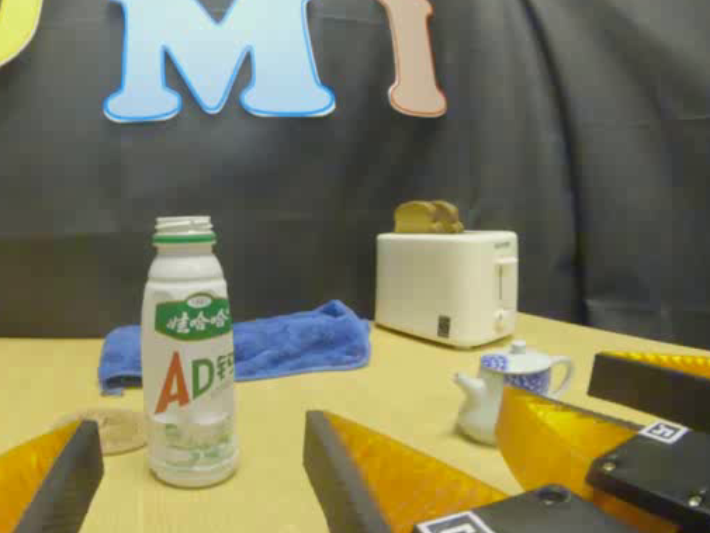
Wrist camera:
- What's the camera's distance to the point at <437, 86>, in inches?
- 32.0 inches
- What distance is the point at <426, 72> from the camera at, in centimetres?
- 80.0 centimetres
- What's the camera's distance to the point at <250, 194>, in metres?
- 0.676 metres
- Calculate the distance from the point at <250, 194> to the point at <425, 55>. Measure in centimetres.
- 47.9 centimetres
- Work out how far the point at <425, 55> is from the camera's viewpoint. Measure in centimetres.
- 79.8 centimetres
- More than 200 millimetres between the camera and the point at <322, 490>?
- No
